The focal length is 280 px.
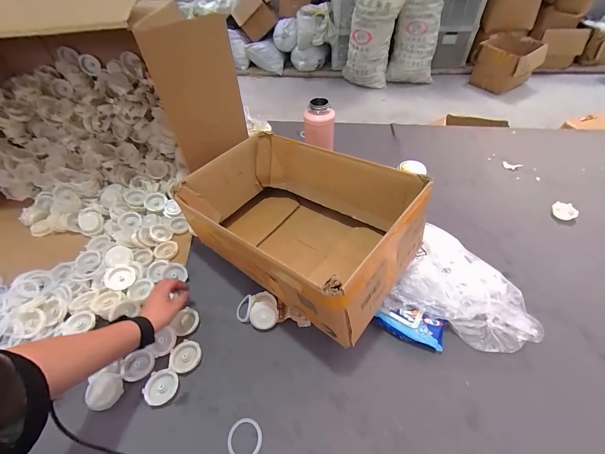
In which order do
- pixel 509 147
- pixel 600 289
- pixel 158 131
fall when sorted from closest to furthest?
pixel 600 289, pixel 158 131, pixel 509 147

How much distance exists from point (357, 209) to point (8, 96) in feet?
3.645

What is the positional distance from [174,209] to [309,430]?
2.112ft

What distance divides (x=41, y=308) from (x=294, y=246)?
56.5cm

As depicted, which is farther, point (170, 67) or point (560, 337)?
point (170, 67)

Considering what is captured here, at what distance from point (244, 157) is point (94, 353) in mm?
556

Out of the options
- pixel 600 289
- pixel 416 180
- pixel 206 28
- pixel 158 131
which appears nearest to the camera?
pixel 416 180

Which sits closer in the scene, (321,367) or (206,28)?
(321,367)

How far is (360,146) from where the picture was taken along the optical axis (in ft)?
4.022

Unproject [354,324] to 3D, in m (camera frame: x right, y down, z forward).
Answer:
(0.086, 0.161, 0.469)

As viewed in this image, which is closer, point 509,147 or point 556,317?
point 556,317

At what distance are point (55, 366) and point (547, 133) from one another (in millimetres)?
1552

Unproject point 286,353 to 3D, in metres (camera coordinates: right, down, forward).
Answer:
(-0.031, 0.259, 0.585)

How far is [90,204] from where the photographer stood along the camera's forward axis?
0.829 metres

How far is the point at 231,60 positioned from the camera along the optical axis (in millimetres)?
973

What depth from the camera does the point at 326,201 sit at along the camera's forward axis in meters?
0.749

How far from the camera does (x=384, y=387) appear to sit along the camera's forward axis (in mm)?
532

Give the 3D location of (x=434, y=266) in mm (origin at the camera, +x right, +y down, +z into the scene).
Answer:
(302, 89, 646)

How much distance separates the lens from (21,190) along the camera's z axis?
90.3 centimetres

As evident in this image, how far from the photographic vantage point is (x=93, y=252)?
0.759 m

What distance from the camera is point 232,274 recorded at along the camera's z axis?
2.311 feet

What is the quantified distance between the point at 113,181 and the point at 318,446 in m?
0.876

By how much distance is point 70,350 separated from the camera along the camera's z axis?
410mm
